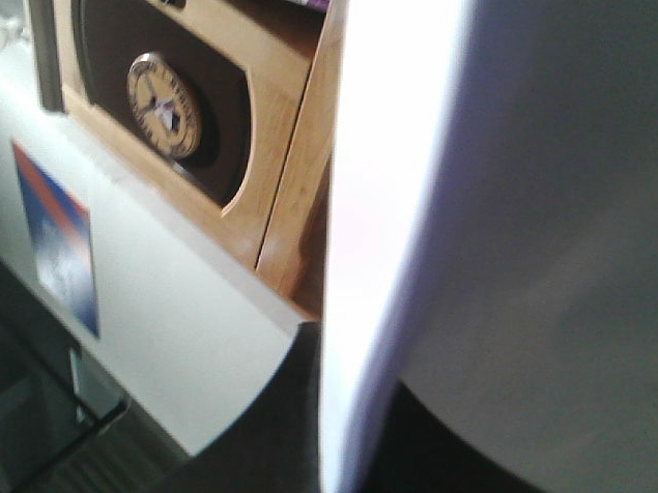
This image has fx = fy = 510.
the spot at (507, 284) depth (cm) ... 36.2
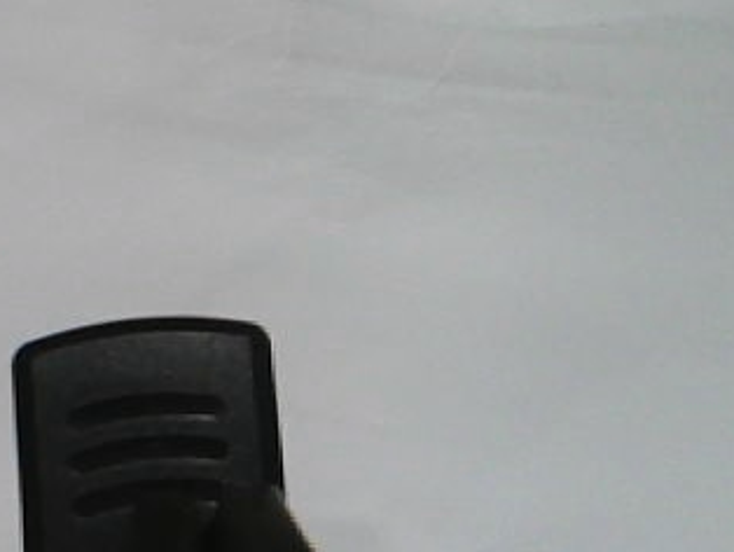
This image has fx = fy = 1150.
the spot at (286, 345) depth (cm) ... 23.6
